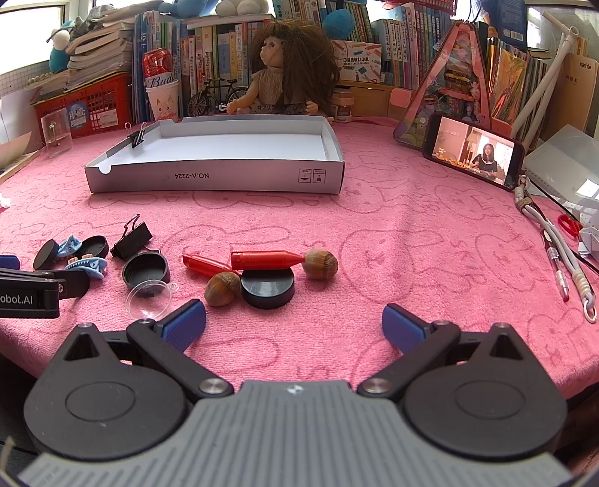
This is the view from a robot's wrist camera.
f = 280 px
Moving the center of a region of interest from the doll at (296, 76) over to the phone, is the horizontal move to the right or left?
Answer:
Right.
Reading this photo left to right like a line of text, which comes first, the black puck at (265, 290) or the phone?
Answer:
The black puck.
